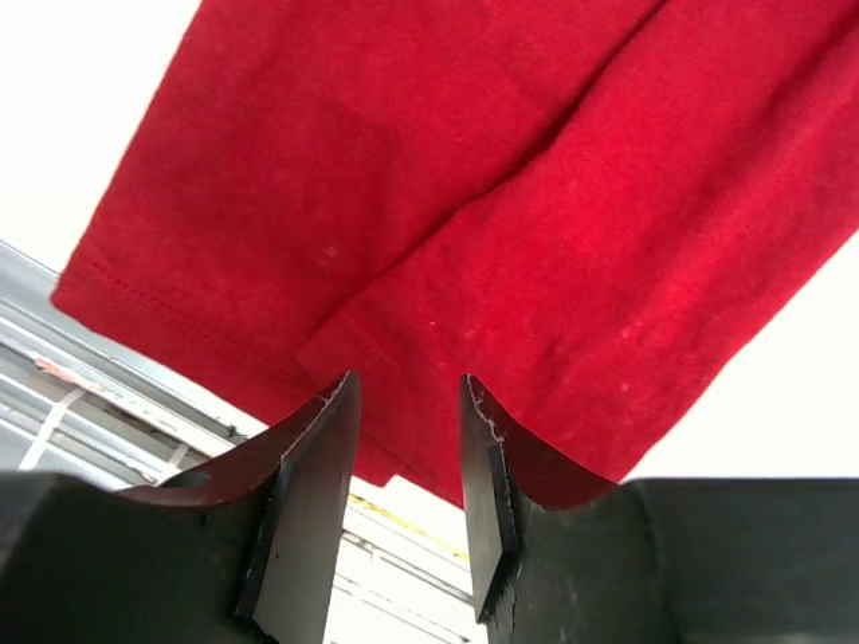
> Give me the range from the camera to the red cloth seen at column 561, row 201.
18.2 cm
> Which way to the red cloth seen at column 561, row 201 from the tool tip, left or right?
right
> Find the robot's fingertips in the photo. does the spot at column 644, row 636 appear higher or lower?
lower
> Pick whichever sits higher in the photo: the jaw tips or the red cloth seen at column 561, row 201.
the red cloth seen at column 561, row 201
